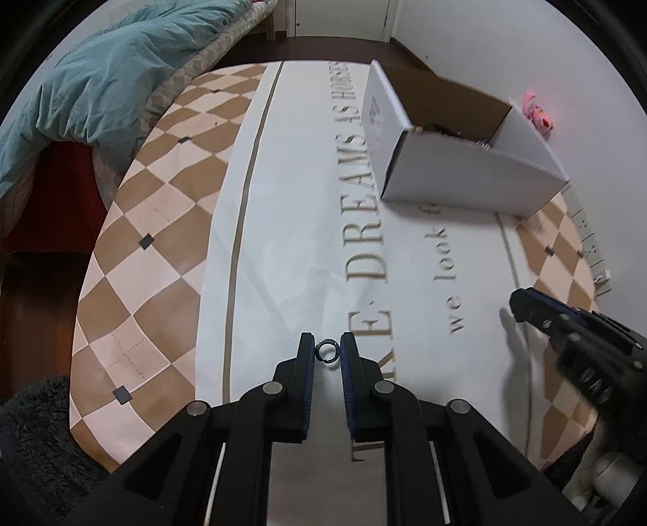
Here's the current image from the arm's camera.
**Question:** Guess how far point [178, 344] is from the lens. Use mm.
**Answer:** 136

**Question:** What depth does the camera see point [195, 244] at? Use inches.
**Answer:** 6.3

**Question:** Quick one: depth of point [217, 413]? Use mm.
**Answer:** 71

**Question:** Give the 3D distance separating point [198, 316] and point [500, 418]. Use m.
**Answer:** 0.227

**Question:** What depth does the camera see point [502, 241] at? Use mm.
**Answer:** 181

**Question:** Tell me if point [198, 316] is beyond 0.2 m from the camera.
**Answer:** no

